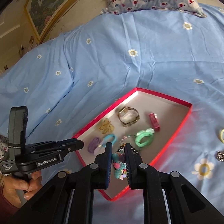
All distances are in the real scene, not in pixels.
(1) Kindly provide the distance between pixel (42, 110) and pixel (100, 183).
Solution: 73 centimetres
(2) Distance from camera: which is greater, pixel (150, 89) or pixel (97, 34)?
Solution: pixel (97, 34)
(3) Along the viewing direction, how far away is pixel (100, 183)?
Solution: 6 centimetres
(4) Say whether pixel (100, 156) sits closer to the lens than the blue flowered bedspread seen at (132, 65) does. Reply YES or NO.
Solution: YES
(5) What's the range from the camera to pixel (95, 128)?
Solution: 32 centimetres
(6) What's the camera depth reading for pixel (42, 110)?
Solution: 62 centimetres
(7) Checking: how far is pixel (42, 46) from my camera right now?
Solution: 70 centimetres
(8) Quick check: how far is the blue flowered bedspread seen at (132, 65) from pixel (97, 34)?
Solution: 31 centimetres
